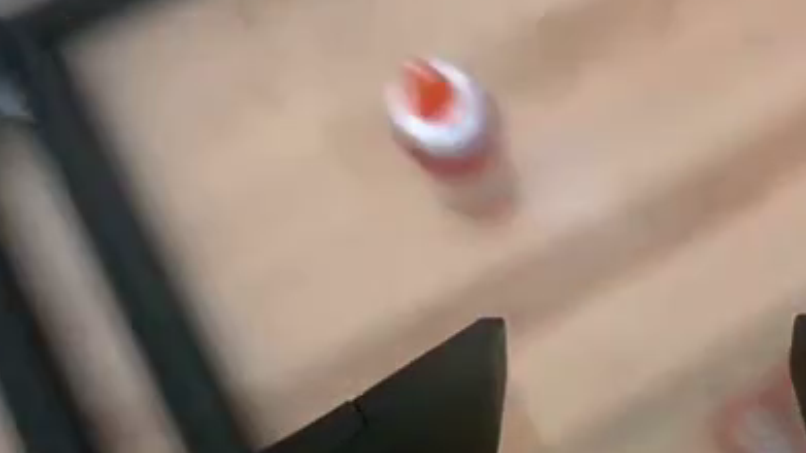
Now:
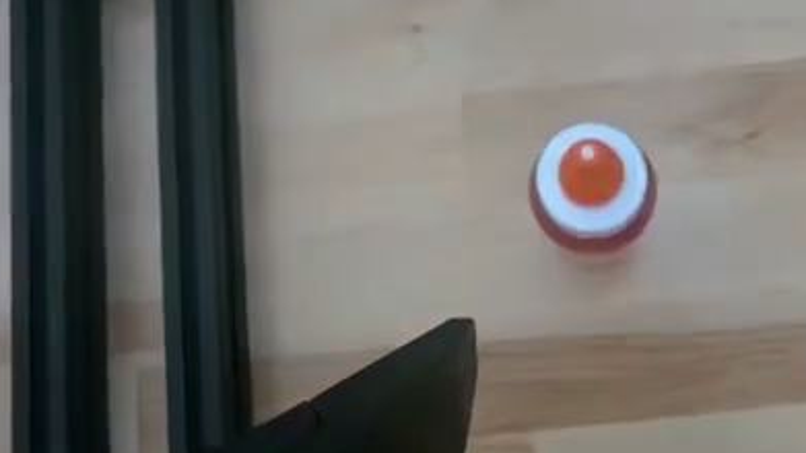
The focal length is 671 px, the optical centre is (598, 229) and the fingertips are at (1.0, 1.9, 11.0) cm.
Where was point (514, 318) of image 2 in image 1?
[437, 275]
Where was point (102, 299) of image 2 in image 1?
[80, 415]
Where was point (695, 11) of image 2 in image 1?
out of view
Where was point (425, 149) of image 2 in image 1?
[311, 177]
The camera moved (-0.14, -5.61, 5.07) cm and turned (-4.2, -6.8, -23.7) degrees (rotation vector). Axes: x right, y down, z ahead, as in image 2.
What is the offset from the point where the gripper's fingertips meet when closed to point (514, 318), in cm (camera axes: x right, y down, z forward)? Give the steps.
Same point in image 1: (437, 275)
Lens distortion: small
With the camera's turn undone = (437, 275) rotated by (4.2, 6.8, 23.7) degrees = (522, 176)
Parallax in y = 176 − 318 = -142 px
Pixels from centre = 176 − 229 = -53 px
Depth = (focal length × move down − pixels from centre × move ahead) ÷ parallax = (671 × (-5.61) − (-53) × 5.07) ÷ (-142) = (-3764.31 − (-268.71)) ÷ (-142) = -3495.6 ÷ (-142) = 24.6 cm
Right of the camera = (x − centre x) × depth ÷ focal length = (514 − 598) × 24.6 ÷ 671 = -3.1 cm
Down from the camera = (y − centre y) × depth ÷ focal length = (318 − 229) × 24.6 ÷ 671 = 3.3 cm
Offset = (right, down, depth) − fingertips = (-3.1, 3.3, 24.6) − (1.0, 1.9, 11.0) = (-4.1, 1.4, 13.6) cm
Between the fingers? no
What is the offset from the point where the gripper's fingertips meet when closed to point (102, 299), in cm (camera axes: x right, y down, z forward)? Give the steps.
Same point in image 1: (80, 415)
Lens distortion: small
With the camera's turn undone = (80, 415) rotated by (4.2, 6.8, 23.7) degrees = (180, 164)
Parallax in y = 164 − 299 = -135 px
Pixels from centre = 164 − 229 = -65 px
Depth = (focal length × move down − pixels from centre × move ahead) ÷ parallax = (671 × (-5.61) − (-65) × 5.07) ÷ (-135) = (-3764.31 − (-329.55)) ÷ (-135) = -3434.76 ÷ (-135) = 25.4 cm
Right of the camera ≈ -19.1 cm
Down from the camera ≈ 2.7 cm
Offset = (right, down, depth) − fingertips = (-19.1, 2.7, 25.4) − (1.0, 1.9, 11.0) = (-20.1, 0.8, 14.4) cm
Between the fingers? no
